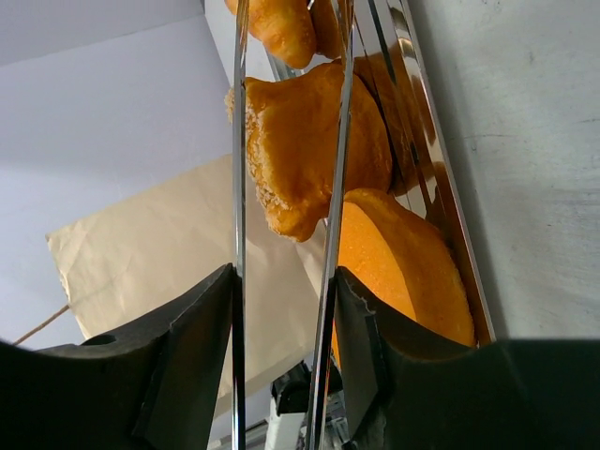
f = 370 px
What distance is the round roll seen at (403, 272) from the camera at? In centimeters, please. 17.7cm
Distance, the surface at (416, 232) to the round roll seen at (403, 272)? In centimeters, please. 2.3cm
Which is the more distant of the surface at (88, 65) and the surface at (162, 271)? the surface at (88, 65)
The surface at (162, 271) to the surface at (6, 152), how far? In centimeters, please. 65.8cm
